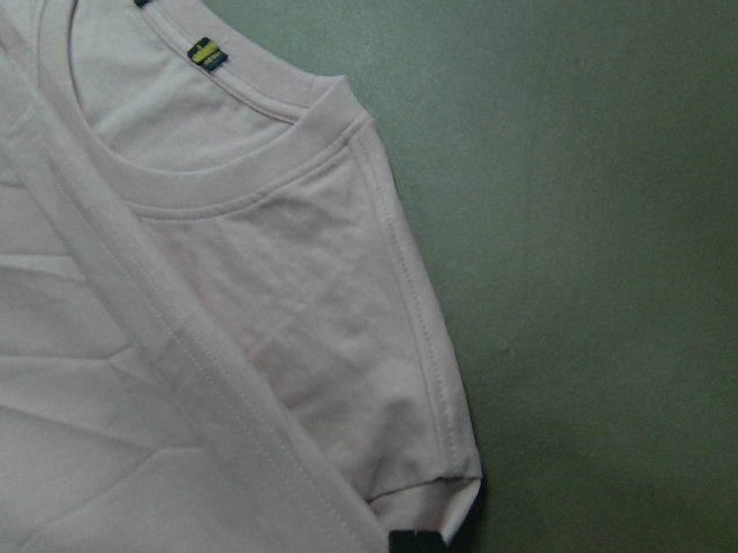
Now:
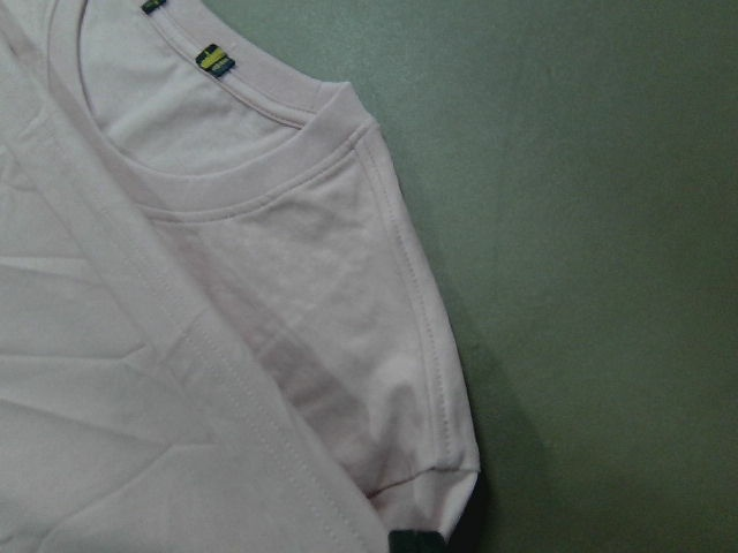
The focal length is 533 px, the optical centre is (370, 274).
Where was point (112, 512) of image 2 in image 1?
[95, 518]
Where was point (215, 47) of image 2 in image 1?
[207, 41]
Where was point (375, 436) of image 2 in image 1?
[370, 442]
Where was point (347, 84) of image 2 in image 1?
[342, 78]
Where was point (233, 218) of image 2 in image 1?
[223, 215]
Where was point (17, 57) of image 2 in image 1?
[7, 51]
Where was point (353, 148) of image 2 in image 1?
[347, 143]
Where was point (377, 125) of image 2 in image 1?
[372, 120]
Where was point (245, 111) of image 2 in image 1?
[237, 106]
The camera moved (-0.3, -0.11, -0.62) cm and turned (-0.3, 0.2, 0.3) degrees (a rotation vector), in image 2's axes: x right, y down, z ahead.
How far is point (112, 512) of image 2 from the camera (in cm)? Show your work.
Same point in image 1: (95, 518)
Lens distortion: small
Corrected for the turn = (95, 518) rotated by (0.3, -0.2, -0.3) degrees = (95, 517)
Shift in x = 95 - 112 = -17 px
Pixels from centre = 95 - 370 = -275 px
Depth = (focal length * move right - pixels from centre * move ahead) / shift = (533 * (-0.3) - (-275) * (-0.62)) / (-17) = (-159.9 - 170.5) / (-17) = -330.4 / (-17) = 19.4 cm
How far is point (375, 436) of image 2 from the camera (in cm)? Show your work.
Same point in image 1: (370, 442)
Lens distortion: small
Corrected for the turn = (370, 442) rotated by (0.3, -0.2, -0.3) degrees = (369, 439)
Shift in x = 369 - 375 = -6 px, too small to triangulate
Depth: about 18.3 cm
